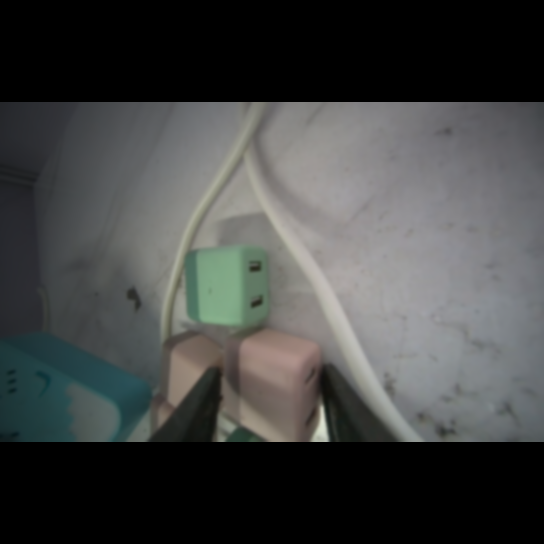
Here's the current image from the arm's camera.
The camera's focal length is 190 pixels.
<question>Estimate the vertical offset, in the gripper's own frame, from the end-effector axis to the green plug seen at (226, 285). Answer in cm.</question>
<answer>3.3 up</answer>
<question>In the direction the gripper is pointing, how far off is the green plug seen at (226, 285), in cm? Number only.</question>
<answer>2.6</answer>
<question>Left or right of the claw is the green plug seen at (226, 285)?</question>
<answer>left</answer>
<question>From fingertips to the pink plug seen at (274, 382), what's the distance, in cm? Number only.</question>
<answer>1.3</answer>
